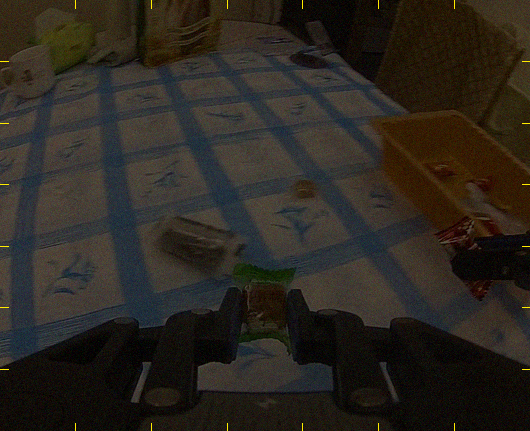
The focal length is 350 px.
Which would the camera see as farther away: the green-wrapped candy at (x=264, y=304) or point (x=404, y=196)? Point (x=404, y=196).
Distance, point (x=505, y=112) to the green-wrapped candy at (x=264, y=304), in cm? 214.1 cm.
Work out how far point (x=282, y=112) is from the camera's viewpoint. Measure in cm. 54.9 cm.
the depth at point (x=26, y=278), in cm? 28.7 cm.
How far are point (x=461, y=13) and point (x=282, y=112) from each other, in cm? 71.2 cm.
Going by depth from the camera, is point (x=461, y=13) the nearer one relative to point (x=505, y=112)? Yes.
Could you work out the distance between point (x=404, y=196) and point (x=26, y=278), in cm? 45.0 cm.
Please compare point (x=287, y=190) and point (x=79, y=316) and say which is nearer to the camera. Point (x=79, y=316).
